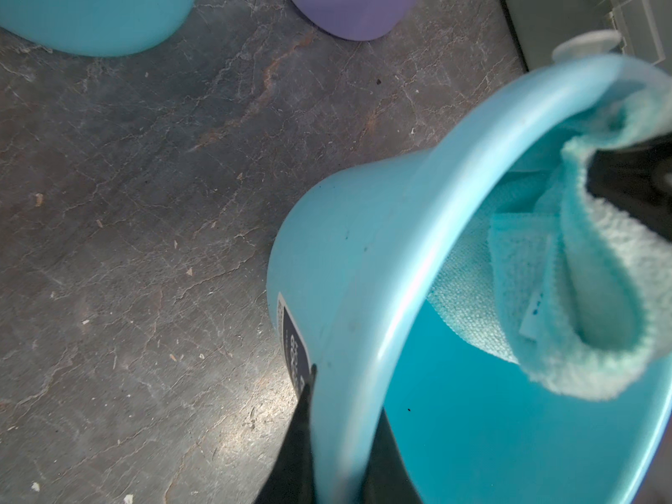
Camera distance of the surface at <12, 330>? 20.1cm.
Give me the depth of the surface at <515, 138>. 6.1cm.
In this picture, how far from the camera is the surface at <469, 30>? 36.3cm.
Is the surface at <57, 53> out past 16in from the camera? No.
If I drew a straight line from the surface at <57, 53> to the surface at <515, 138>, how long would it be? 31.8cm.
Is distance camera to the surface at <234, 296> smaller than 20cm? No.
